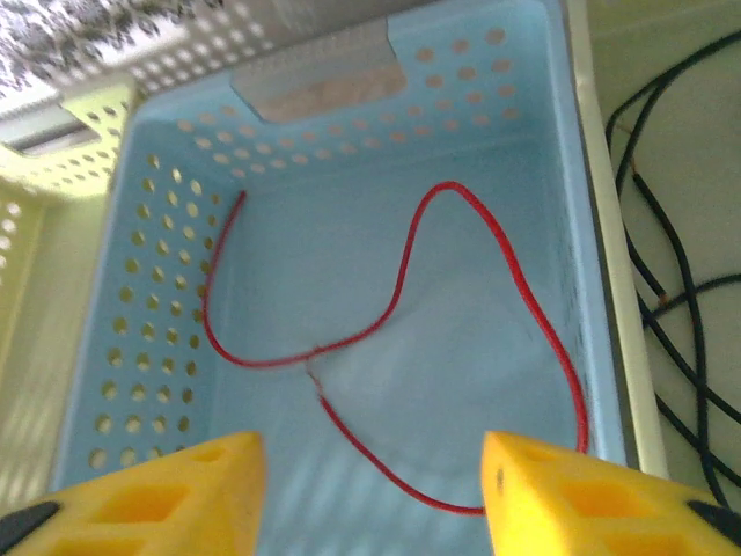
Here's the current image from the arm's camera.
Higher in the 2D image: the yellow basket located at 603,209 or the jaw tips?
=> the yellow basket located at 603,209
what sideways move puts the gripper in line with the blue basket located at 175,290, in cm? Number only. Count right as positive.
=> -10.7
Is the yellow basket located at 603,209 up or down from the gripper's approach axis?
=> up
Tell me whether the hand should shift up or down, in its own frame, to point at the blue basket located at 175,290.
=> down
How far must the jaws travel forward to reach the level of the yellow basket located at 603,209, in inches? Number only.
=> 2.4
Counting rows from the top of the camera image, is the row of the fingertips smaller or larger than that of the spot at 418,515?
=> smaller
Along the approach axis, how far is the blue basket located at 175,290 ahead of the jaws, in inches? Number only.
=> 6.0
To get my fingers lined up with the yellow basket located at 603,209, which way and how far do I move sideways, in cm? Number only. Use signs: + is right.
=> 6.9
